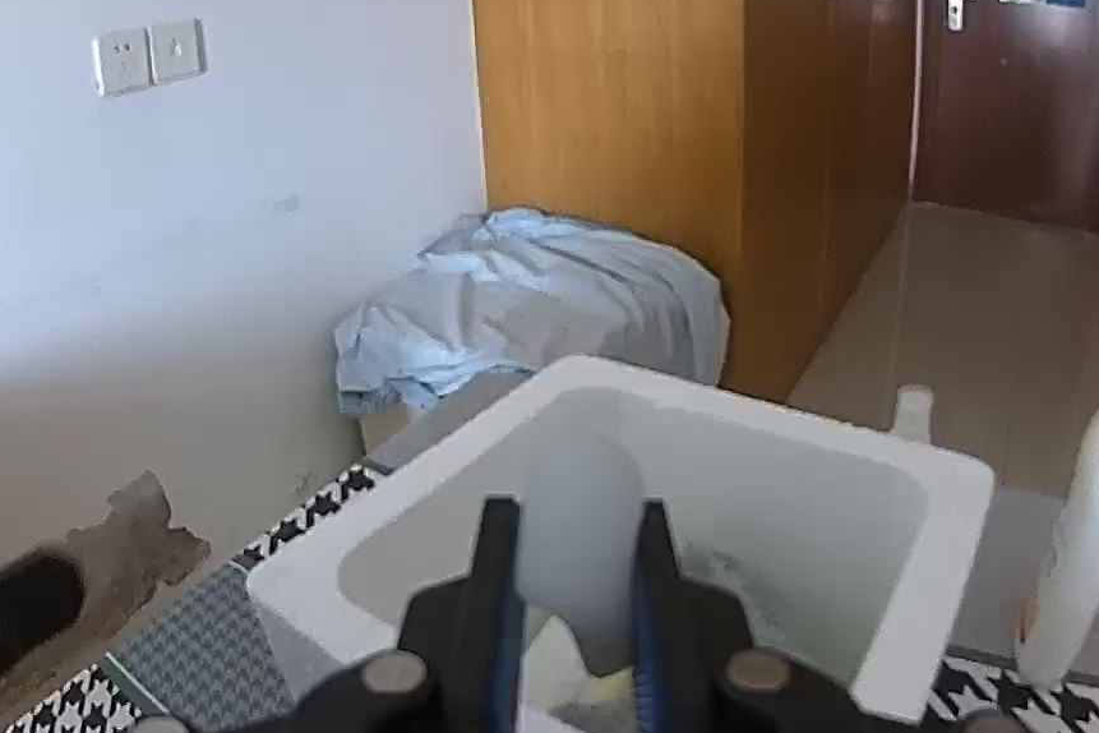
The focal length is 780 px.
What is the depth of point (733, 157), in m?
1.388
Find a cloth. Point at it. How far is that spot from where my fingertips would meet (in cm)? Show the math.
Where the fingertips would meet: pixel (579, 538), depth ≈ 12.9 cm
Cloth: pixel (517, 291), depth ≈ 140.8 cm
Ahead = object depth − fingertip depth = 140.8 − 12.9 = 127.9 cm
Right of the fingertips ≈ -10.0 cm
Down from the fingertips ≈ -9.2 cm
Total distance = √(ahead² + right² + down²) = √(127.9² + (-10.0)² + (-9.2)²) = 128.6 cm
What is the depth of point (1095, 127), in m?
2.967
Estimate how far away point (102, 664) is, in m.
0.357
